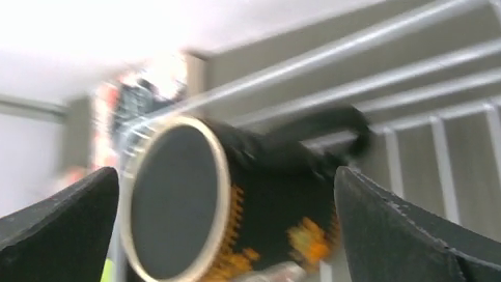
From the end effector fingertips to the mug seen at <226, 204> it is 6 centimetres.
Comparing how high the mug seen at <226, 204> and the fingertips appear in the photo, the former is lower.
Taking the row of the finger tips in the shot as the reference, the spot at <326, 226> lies below it.
